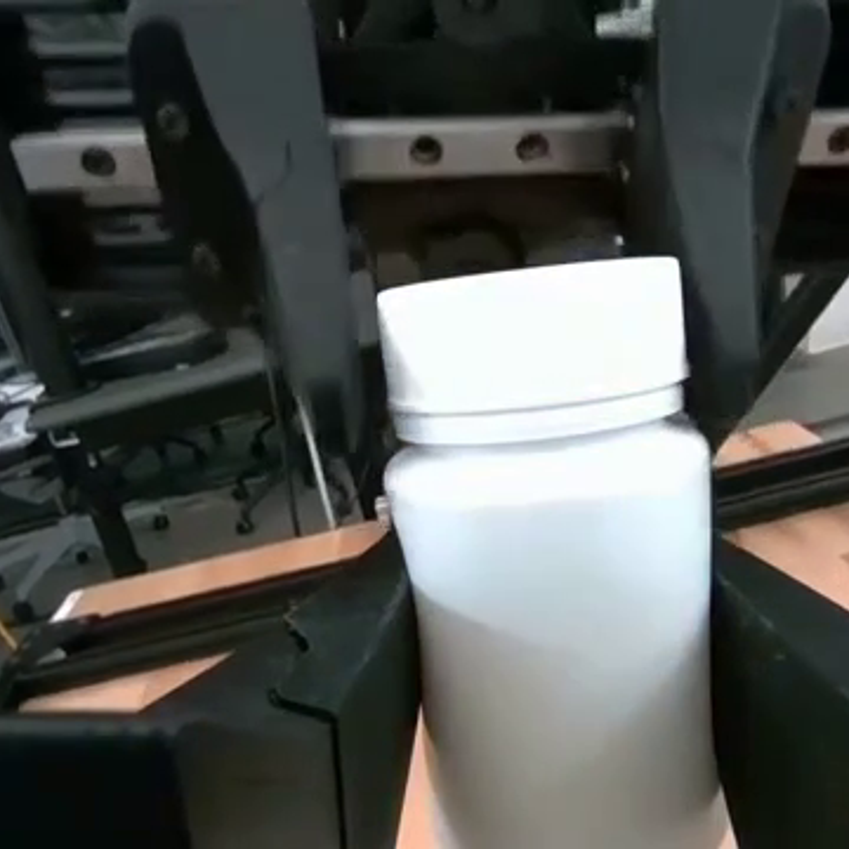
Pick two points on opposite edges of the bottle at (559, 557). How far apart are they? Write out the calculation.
Real size ~ 3.4 cm
Edges: (410, 563), (711, 551)
Apparent size = sqrt((711 - 410)**2 + (563 - 551)**2) = 301 px
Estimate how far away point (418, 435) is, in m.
0.085
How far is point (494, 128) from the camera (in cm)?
13.5
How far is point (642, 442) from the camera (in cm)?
8.1
